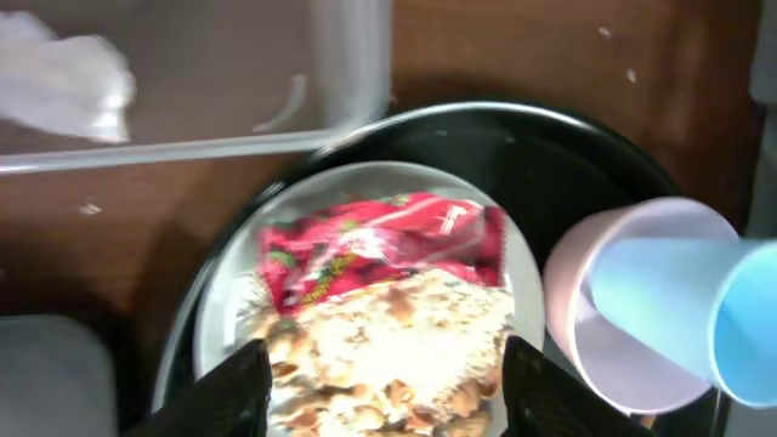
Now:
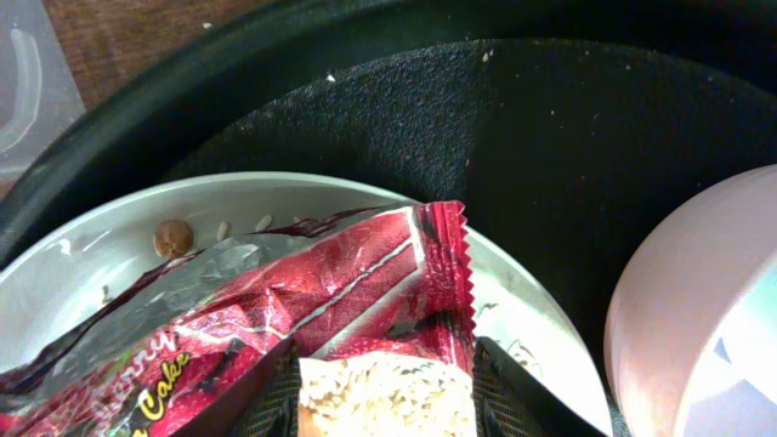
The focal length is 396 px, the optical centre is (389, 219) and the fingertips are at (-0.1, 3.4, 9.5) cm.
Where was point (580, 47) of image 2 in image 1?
[547, 144]
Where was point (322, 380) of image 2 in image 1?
[413, 280]
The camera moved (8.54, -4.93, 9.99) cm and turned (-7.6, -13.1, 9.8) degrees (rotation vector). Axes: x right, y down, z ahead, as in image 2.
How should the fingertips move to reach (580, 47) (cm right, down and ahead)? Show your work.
Match in image 1: (547, 144)
Lens distortion: small
Without the rotation = (547, 144) rotated by (7.6, 13.1, -9.8) degrees = (651, 35)
Disparity in x = 651 - 580 = 71 px
Pixels from centre = 651 - 389 = 262 px
Depth = (focal length * move right - pixels from centre * move ahead) / disparity = (396 * 8.54 - 262 * 9.99) / 71 = (3381.84 - 2617.38) / 71 = 764.46 / 71 = 10.8 cm
Right of the camera = (x - centre x) * depth / focal length = (580 - 389) * 10.8 / 396 = 5.2 cm
Down from the camera = (y - centre y) * depth / focal length = (47 - 219) * 10.8 / 396 = -4.7 cm
Offset = (right, down, depth) - fingertips = (5.2, -4.7, 10.8) - (-0.1, 3.4, 9.5) = (5.3, -8.1, 1.3) cm
Between the fingers? no
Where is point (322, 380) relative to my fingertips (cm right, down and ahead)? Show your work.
Match in image 1: (413, 280)
Lens distortion: small
Without the rotation = (413, 280) rotated by (7.6, 13.1, -9.8) degrees = (512, 215)
Disparity in x = 512 - 322 = 190 px
Pixels from centre = 512 - 389 = 123 px
Depth = (focal length * move right - pixels from centre * move ahead) / disparity = (396 * 8.54 - 123 * 9.99) / 190 = (3381.84 - 1228.77) / 190 = 2153.07 / 190 = 11.3 cm
Right of the camera = (x - centre x) * depth / focal length = (322 - 389) * 11.3 / 396 = -1.9 cm
Down from the camera = (y - centre y) * depth / focal length = (380 - 219) * 11.3 / 396 = 4.6 cm
Offset = (right, down, depth) - fingertips = (-1.9, 4.6, 11.3) - (-0.1, 3.4, 9.5) = (-1.8, 1.2, 1.8) cm
Between the fingers? no
